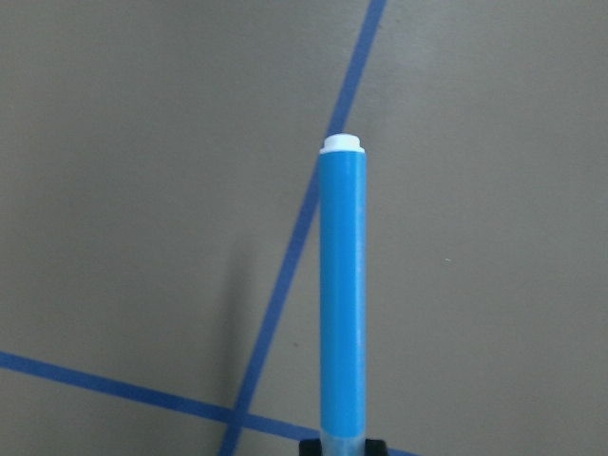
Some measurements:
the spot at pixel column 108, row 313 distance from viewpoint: 27.6 cm
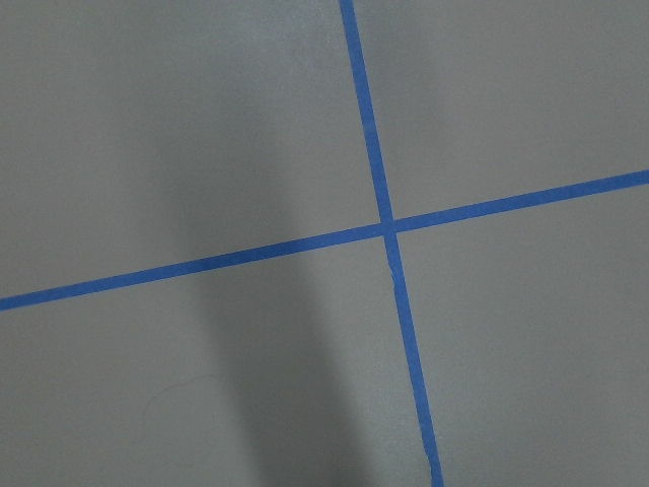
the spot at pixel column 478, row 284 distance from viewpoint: 36.0 cm
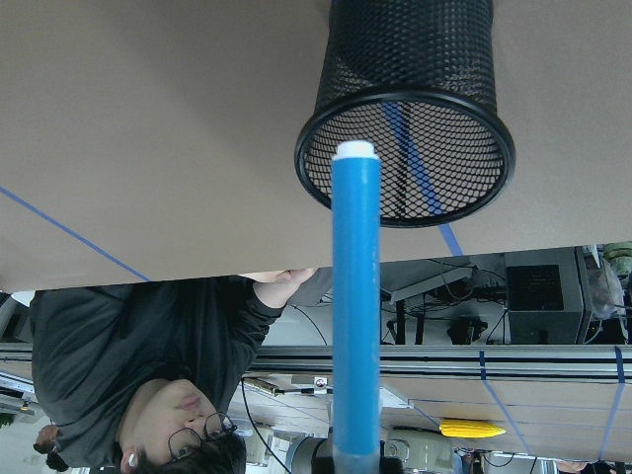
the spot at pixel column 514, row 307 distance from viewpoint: 147.8 cm
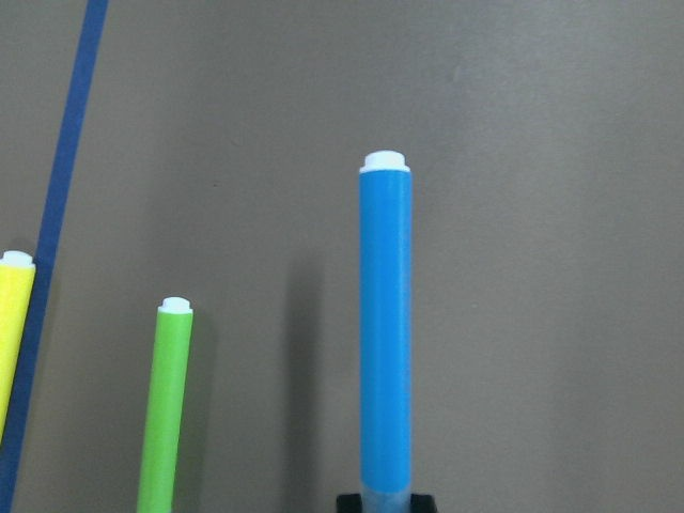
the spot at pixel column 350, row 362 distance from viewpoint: 23.2 cm
